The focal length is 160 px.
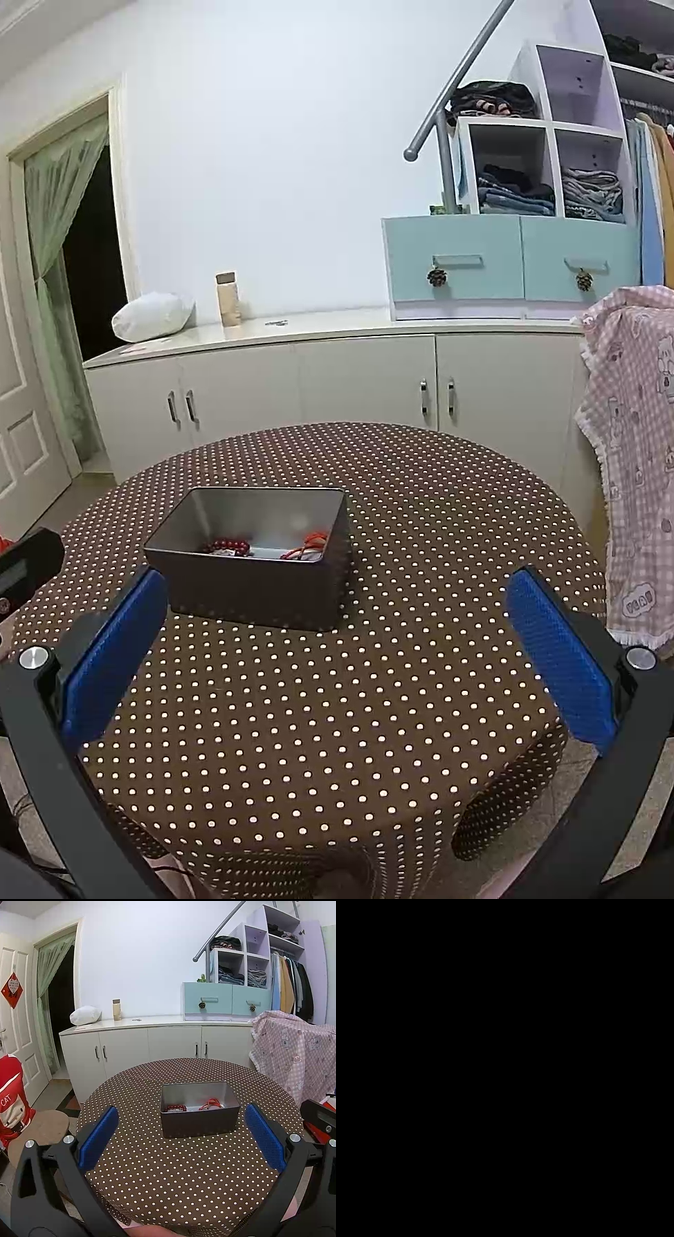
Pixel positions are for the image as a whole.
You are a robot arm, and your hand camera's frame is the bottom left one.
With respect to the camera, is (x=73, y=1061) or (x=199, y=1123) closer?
(x=199, y=1123)

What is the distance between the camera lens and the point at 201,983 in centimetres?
100.6

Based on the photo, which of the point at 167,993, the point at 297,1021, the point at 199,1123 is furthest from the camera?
the point at 167,993

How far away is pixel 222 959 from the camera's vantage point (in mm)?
1115

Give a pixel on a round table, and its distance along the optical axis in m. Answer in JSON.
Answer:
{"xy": [155, 1172], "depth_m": 0.214}

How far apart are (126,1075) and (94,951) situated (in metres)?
1.512

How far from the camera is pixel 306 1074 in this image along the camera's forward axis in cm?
67.2

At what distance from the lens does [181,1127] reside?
269 mm

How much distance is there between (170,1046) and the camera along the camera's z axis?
3.658 feet

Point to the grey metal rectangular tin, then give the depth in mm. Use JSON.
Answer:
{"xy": [199, 1121], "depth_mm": 262}

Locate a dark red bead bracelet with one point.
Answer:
(175, 1108)

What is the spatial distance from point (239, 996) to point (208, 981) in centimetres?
25.7

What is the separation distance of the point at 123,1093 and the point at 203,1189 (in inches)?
12.40

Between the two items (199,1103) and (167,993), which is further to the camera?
(167,993)

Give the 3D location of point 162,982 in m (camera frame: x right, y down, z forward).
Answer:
(-0.069, -0.790, 1.318)

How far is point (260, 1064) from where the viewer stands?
1078 millimetres

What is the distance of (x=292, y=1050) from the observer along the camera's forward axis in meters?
0.696

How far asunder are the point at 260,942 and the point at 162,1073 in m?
1.456

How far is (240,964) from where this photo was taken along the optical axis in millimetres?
1008

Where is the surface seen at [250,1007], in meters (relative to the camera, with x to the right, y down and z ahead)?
(0.642, -0.483, 1.055)
